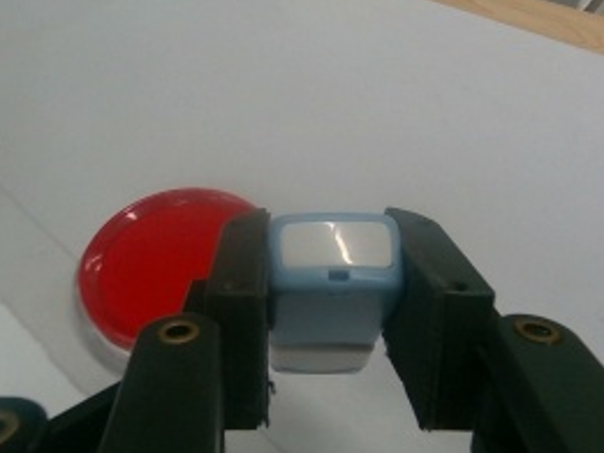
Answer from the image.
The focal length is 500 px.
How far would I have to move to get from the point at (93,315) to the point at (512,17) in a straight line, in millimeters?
366 millimeters
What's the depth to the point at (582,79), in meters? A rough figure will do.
0.29 meters
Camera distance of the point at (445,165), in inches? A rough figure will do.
10 inches
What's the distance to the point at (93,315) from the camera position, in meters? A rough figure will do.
0.17 meters
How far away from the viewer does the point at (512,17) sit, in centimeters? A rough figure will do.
38 centimeters
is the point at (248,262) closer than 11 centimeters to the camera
yes
